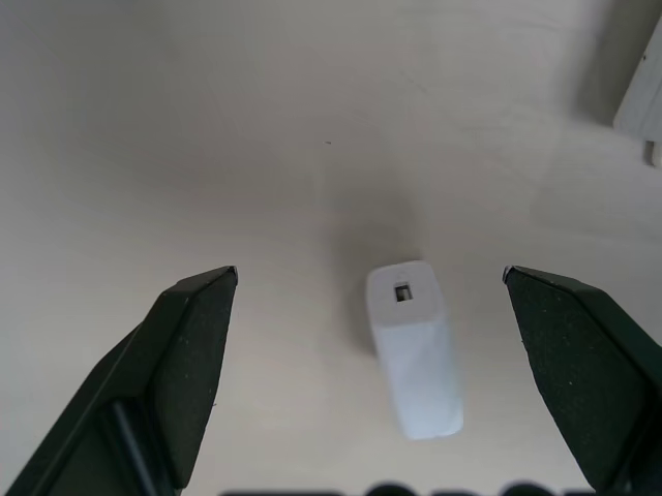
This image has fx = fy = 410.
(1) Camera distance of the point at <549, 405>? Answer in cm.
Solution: 8.3
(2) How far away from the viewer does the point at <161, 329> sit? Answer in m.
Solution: 0.067
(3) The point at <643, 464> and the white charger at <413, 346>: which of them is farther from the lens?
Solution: white charger at <413, 346>
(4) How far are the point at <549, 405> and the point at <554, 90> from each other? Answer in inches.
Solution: 3.4
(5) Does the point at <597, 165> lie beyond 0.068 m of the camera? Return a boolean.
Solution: True
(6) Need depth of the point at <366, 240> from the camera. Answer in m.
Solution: 0.138
